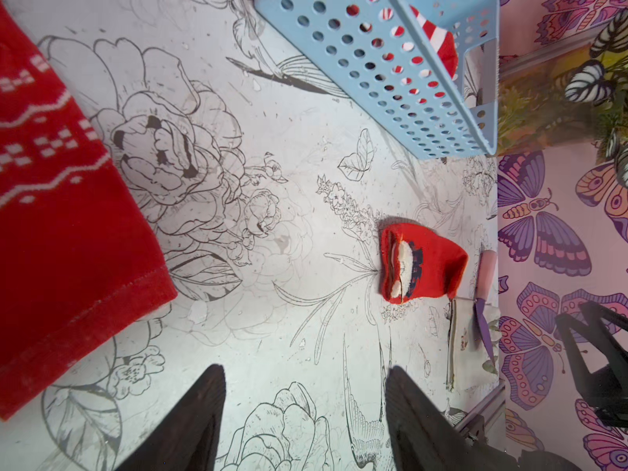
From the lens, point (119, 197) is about 5 in away.
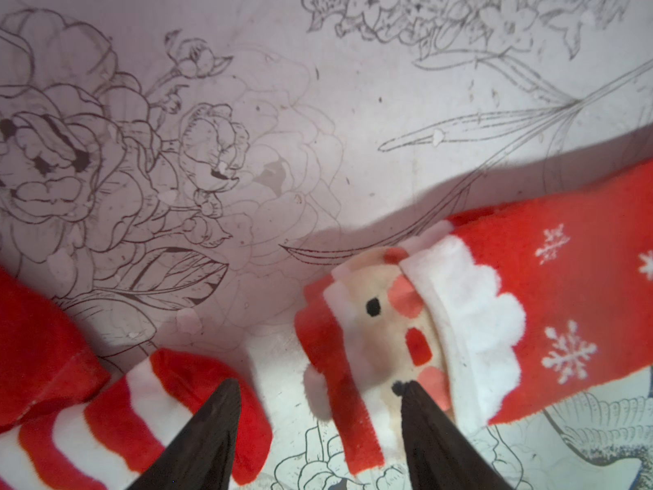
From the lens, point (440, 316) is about 4 in away.
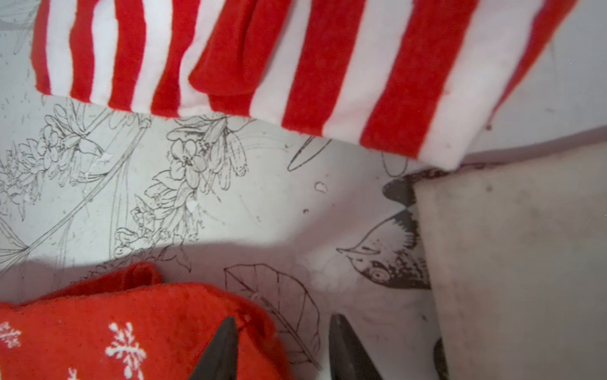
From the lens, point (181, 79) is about 5 in away.
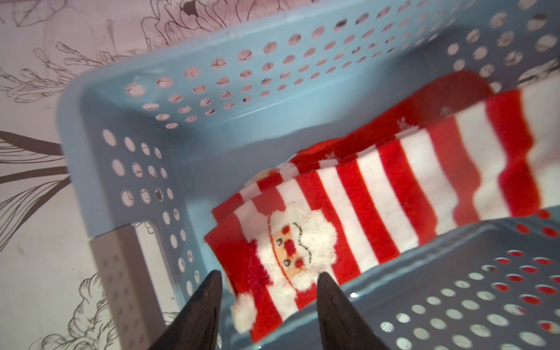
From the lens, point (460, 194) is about 5 in away.
